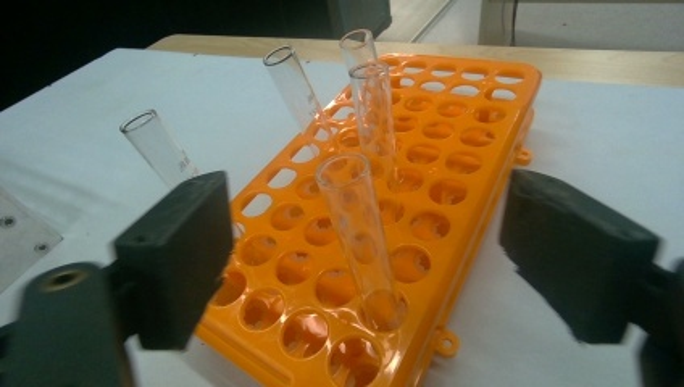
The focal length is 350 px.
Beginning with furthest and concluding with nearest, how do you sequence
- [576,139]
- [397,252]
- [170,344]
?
[576,139]
[397,252]
[170,344]

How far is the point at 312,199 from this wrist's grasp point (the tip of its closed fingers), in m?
0.078

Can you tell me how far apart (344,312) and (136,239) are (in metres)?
0.090

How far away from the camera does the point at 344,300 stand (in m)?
0.144

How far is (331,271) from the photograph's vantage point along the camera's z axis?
154 millimetres

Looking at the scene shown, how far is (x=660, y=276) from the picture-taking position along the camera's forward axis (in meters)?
0.062

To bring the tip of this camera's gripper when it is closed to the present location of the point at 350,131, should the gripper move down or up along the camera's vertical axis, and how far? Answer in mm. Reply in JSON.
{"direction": "up", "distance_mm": 46}

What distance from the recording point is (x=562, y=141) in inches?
9.84

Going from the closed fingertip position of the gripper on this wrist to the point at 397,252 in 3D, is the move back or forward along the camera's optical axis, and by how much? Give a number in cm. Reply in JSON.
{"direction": "forward", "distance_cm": 4.3}

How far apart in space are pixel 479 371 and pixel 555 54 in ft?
1.141

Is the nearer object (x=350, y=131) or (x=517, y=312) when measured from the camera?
(x=517, y=312)

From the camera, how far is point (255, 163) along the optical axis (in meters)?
0.298

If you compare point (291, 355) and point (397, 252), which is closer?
point (291, 355)

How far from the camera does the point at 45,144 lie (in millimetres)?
394

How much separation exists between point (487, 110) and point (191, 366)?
22.2 centimetres

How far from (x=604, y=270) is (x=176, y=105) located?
42.8cm

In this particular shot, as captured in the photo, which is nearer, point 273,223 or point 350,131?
point 273,223

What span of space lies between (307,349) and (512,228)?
0.290 feet

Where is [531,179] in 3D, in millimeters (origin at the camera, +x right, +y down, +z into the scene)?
(46, -3, 85)

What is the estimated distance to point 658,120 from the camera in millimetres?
247

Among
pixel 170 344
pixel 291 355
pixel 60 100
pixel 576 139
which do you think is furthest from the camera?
pixel 60 100

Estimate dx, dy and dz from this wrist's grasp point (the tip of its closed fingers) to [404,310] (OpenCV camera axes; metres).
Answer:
(0.015, 0.038, 0.021)

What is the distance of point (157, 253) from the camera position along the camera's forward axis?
2.56 inches

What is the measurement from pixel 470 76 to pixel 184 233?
230 millimetres

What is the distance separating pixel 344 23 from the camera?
1601 mm

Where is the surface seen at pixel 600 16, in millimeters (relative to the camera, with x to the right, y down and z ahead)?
(1304, -888, 1751)

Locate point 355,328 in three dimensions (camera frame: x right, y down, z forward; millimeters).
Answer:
(5, 51, 132)
